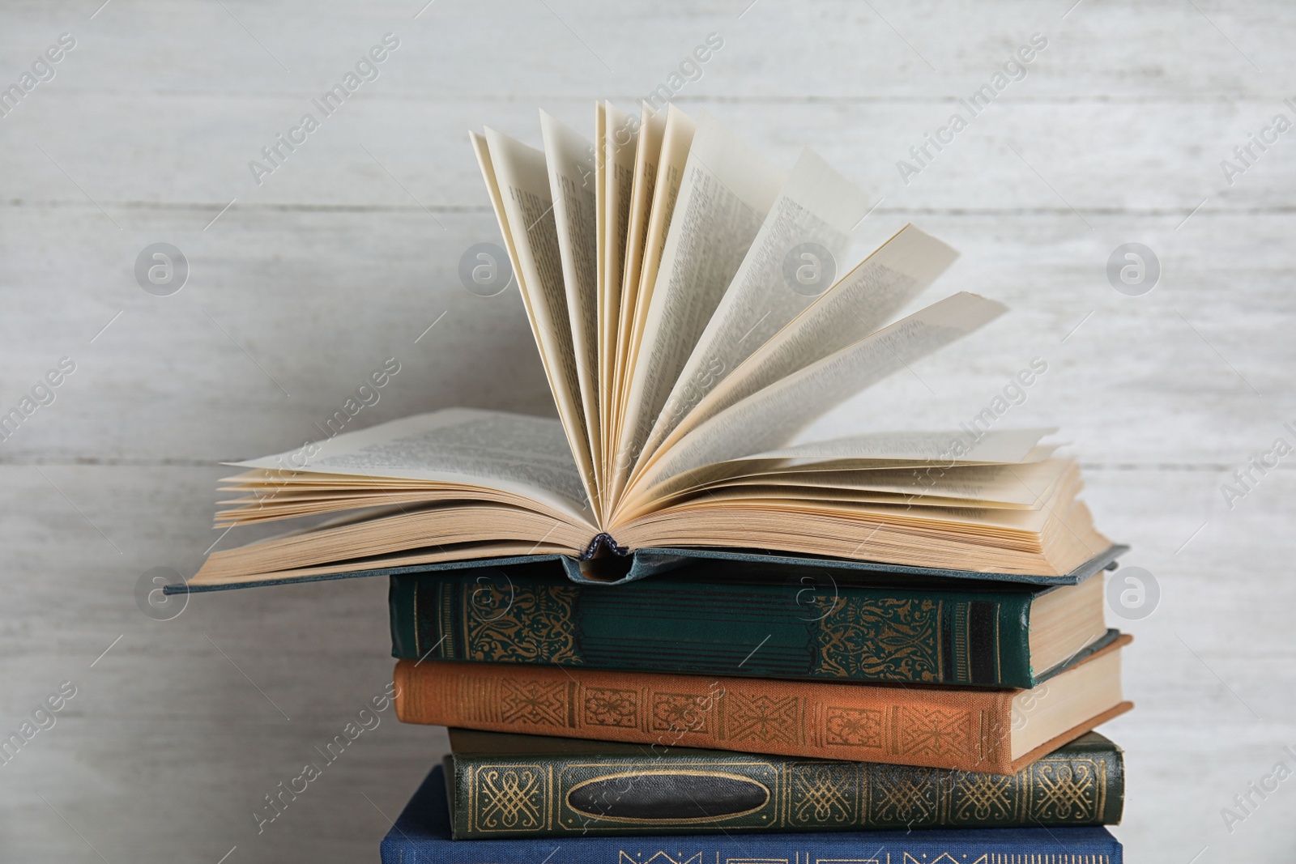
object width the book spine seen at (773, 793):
0.9 inches
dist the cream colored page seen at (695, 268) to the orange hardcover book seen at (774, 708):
5.5 inches
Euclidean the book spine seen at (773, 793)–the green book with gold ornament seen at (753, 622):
2.1 inches
